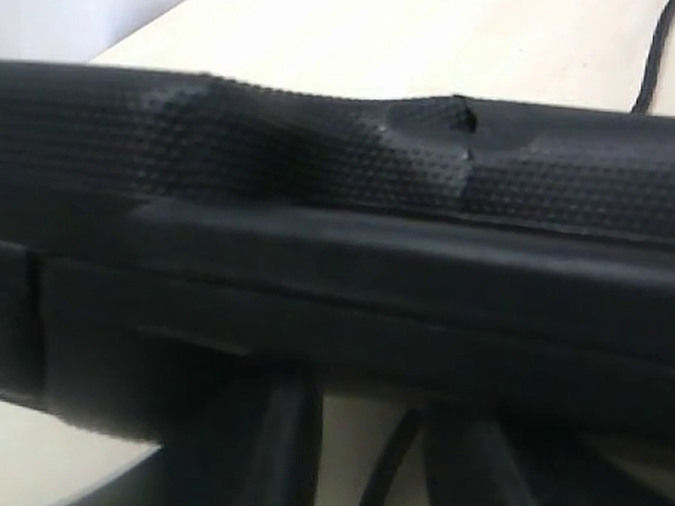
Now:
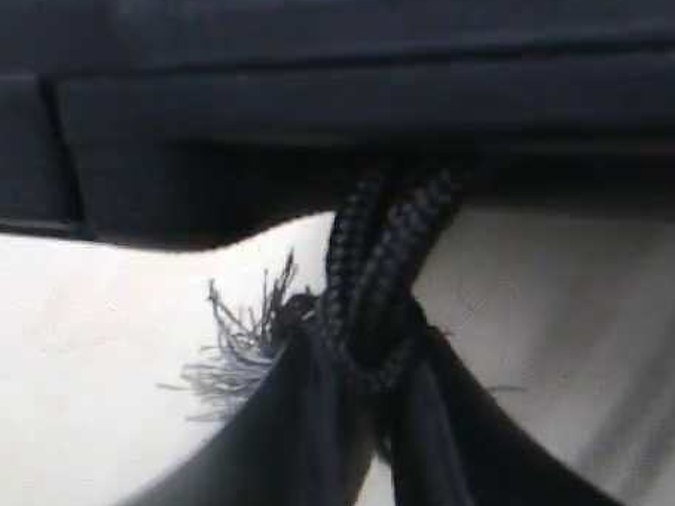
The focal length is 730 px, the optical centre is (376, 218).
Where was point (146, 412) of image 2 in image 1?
out of view
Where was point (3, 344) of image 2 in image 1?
out of view
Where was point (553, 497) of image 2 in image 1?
on the gripper
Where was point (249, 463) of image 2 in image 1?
on the gripper
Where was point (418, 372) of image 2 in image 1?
on the gripper
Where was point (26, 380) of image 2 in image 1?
out of view
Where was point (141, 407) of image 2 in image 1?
out of view
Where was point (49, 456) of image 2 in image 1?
out of view
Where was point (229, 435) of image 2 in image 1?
on the gripper
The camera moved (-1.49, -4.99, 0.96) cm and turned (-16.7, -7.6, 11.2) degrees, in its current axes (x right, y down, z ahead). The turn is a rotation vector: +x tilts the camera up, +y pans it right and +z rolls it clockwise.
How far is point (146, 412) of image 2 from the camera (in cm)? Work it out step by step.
In image 1: out of view, so can't triangulate
Estimated depth ≈ 30.4 cm
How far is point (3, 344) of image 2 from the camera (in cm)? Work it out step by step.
In image 1: out of view, so can't triangulate
Estimated depth ≈ 36.2 cm
